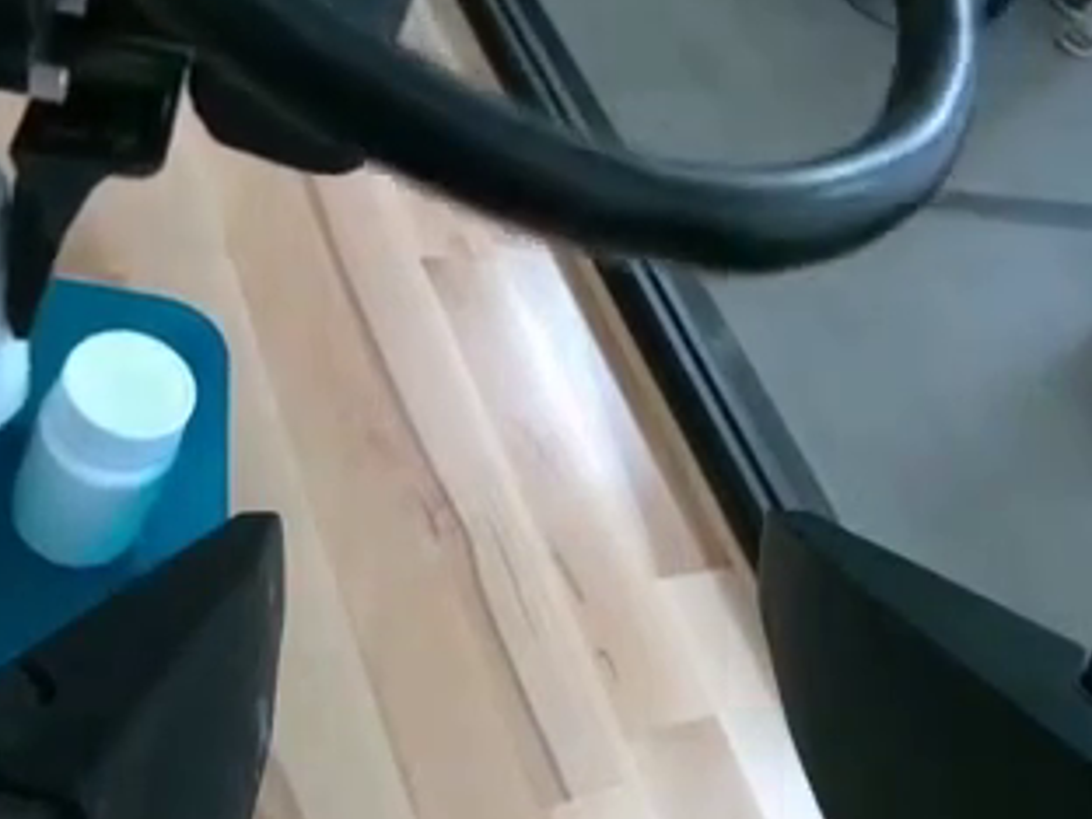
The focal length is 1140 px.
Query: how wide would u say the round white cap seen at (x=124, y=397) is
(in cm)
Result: Maybe 3.4 cm.
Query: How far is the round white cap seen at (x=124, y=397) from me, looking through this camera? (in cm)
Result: Somewhere near 30.1 cm.
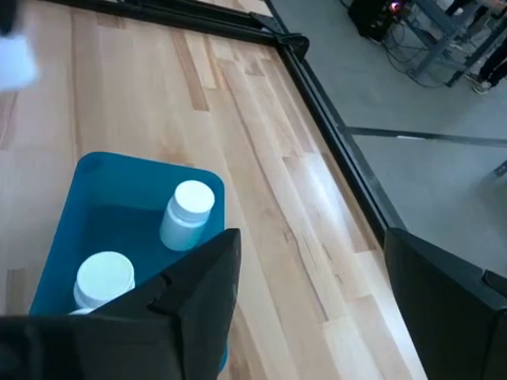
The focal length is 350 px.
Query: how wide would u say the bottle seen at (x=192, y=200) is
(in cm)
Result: Maybe 3.7 cm.
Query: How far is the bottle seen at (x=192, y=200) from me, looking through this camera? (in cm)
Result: Somewhere near 30.2 cm.
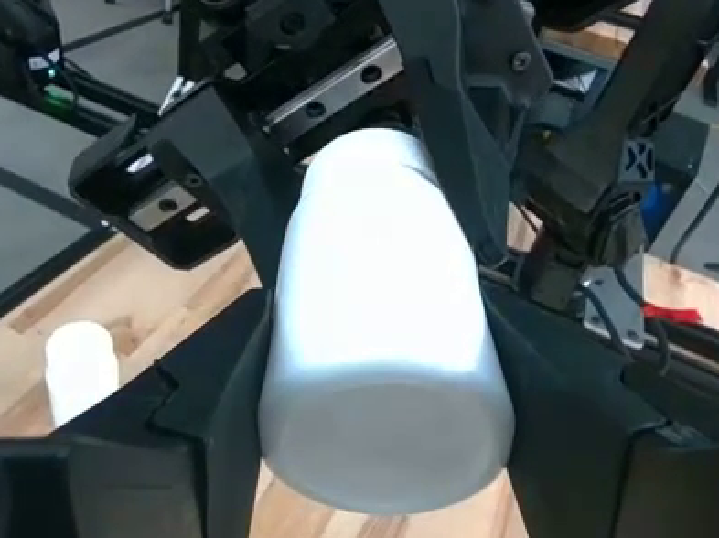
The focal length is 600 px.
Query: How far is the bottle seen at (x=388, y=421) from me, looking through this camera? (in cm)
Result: Somewhere near 8.2 cm.
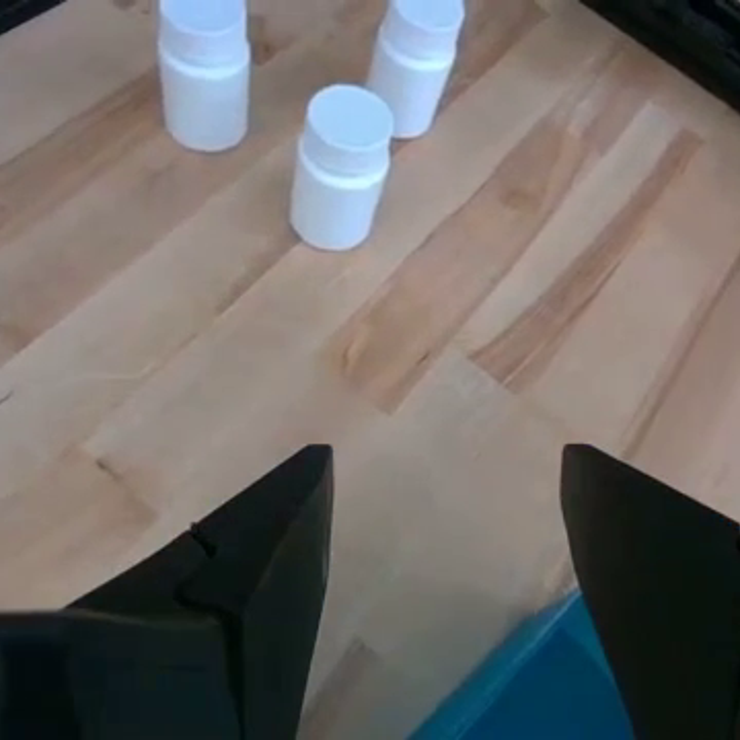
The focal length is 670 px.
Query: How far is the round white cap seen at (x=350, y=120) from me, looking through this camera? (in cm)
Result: Somewhere near 27.2 cm.
